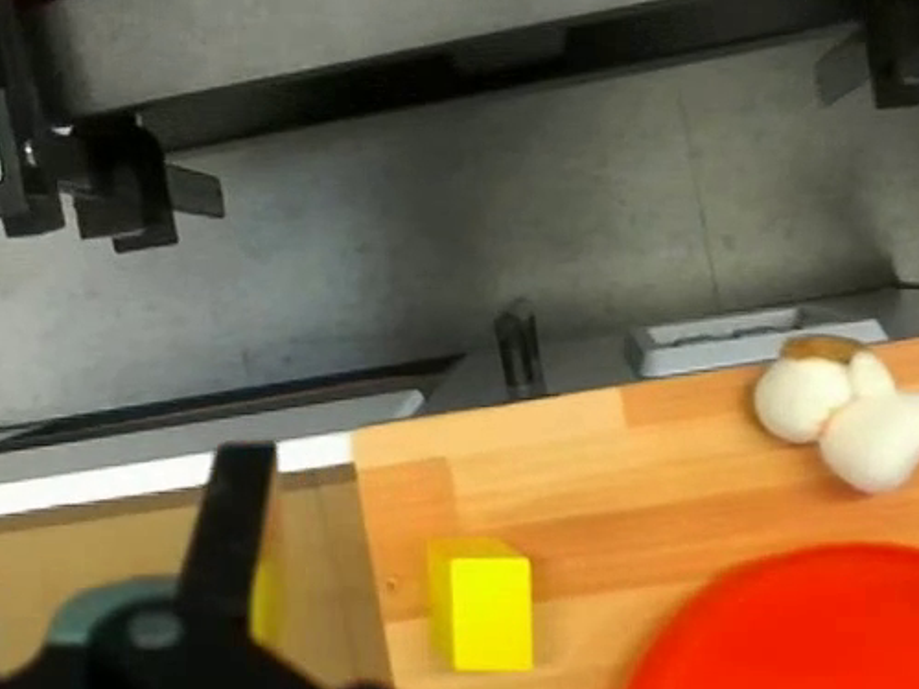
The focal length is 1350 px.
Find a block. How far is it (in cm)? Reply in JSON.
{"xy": [476, 570], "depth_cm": 48.0}
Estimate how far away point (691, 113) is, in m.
1.08
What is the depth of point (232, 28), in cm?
39.7
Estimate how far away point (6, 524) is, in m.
0.64
